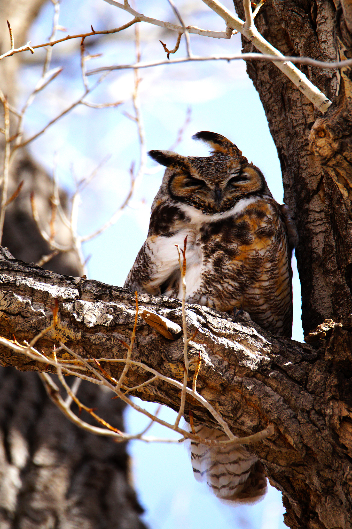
Input: When you look at this photo, can you tell me which of the two, the bare twig near (129,349) or the owl near (219,269), is positioned farther away from the camera that took it?
Output: the owl
Input: For pixel (303,124) and pixel (324,394), whose distance to the camera is larger?
Output: pixel (303,124)
Input: Using depth, how far is the owl near (219,269) from the bare twig near (129,349)?
Output: 10.8 in
Input: In terms of depth, which comes first from the camera: pixel (30,382) or pixel (6,287)?
Output: pixel (6,287)
